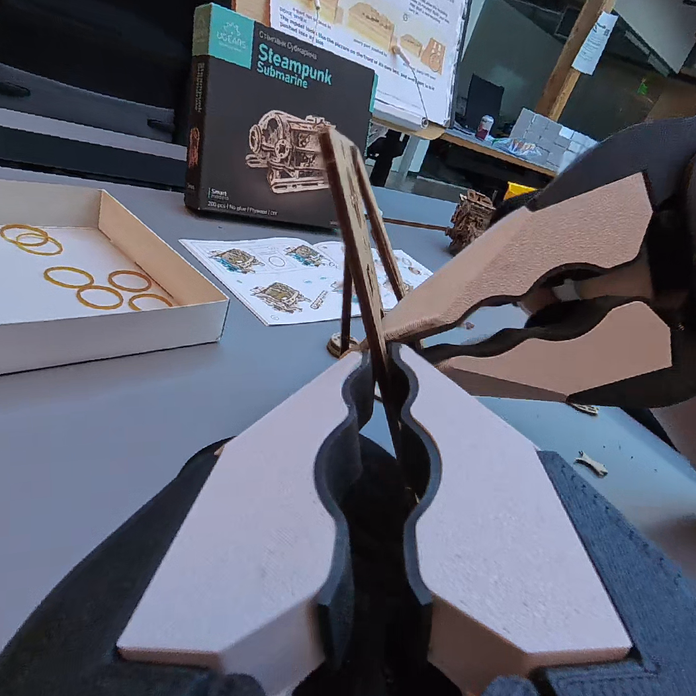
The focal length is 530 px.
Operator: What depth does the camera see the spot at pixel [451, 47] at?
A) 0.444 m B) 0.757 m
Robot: B)
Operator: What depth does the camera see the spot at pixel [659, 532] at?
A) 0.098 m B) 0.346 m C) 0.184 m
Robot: B)
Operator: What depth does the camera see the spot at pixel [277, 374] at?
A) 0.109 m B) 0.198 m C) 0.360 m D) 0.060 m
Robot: C)
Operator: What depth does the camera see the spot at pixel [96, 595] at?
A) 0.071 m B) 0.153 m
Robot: A)
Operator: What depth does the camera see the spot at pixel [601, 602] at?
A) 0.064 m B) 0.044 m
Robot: A)
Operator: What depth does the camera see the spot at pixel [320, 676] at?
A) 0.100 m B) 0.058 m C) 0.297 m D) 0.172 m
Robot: D)
